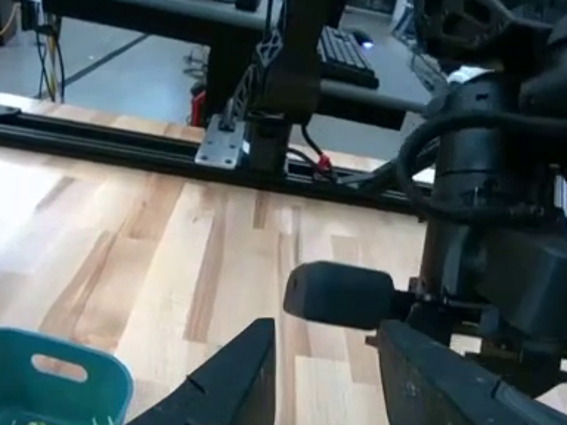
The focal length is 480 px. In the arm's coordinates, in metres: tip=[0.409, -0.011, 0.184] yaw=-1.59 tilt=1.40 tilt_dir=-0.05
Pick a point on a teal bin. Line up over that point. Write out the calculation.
Teal bin: at (2, 400)
Going straight down, the gripper lands: below the image
Gap right in the image ≈ -0.146 m
Gap up in the image ≈ 0.109 m
Image right, in the arm's axes = (cos(yaw), sin(yaw)) = (cos(-1.59), sin(-1.59)) = (-0.019, -1.000)
Image up, in the arm's axes = (-sin(yaw), cos(yaw)) = (1.000, -0.019)
Move = gap right × image right + gap up × image up = -0.146 × (-0.019, -1.000) + 0.109 × (1.000, -0.019) = (0.112, 0.144) m
New position = tip + move = (0.409, -0.011) + (0.112, 0.144) = (0.521, 0.133) m
Length of the move = √(0.112² + 0.144²) = 0.182 m
Lined up already (within 0.02 m)? 0.182 ≥ 0.02, so no
